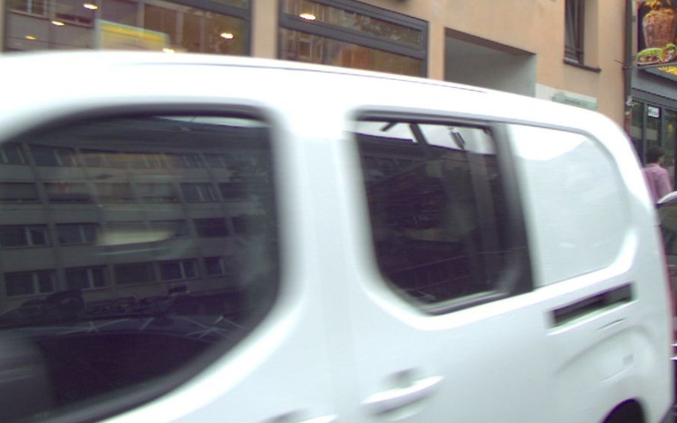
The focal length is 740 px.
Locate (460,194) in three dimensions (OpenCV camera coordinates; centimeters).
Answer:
(35, -5, 220)

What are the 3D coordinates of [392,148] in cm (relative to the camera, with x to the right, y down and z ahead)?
(14, -16, 198)

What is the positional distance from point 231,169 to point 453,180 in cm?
85

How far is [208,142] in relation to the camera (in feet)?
4.71

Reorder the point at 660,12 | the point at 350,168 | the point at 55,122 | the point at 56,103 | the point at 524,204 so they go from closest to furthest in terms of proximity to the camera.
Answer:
the point at 55,122, the point at 56,103, the point at 350,168, the point at 524,204, the point at 660,12

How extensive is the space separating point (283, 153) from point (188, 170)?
0.76 ft

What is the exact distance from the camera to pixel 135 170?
1.32 m

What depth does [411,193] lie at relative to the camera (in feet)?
7.32

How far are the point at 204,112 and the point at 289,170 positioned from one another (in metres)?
0.24

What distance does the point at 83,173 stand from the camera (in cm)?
122

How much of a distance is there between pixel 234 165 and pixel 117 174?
0.26 meters

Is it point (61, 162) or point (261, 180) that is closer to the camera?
point (61, 162)

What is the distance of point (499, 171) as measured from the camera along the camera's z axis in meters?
2.07

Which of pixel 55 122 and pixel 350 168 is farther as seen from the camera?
pixel 350 168

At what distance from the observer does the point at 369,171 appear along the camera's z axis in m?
1.79

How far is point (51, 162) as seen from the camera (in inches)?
45.9

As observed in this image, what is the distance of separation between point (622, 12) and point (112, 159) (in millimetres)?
11648

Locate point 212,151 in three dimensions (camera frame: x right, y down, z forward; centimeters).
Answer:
(-25, -11, 142)

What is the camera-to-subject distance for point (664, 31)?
455 inches

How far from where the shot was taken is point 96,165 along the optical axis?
1.24m

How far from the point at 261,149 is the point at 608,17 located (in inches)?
428

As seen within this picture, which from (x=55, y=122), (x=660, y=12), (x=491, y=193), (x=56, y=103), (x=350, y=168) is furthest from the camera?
(x=660, y=12)

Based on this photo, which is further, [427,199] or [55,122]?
[427,199]
